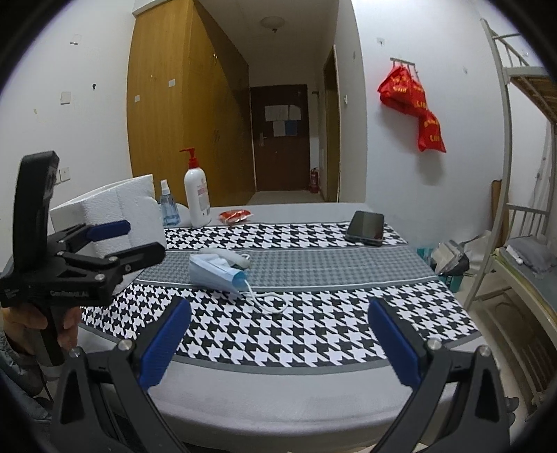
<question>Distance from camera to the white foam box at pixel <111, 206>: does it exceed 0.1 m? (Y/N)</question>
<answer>Y</answer>
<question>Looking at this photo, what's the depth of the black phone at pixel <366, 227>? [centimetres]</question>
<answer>About 43.5 cm.</answer>
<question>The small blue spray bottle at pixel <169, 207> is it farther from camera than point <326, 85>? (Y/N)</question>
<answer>N</answer>
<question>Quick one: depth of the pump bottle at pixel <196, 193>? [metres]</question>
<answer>It's roughly 0.477 m from the lens.</answer>
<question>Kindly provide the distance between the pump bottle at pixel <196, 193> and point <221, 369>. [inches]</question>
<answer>Around 16.0 in.</answer>
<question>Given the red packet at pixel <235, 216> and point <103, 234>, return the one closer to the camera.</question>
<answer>Point <103, 234> is closer to the camera.</answer>
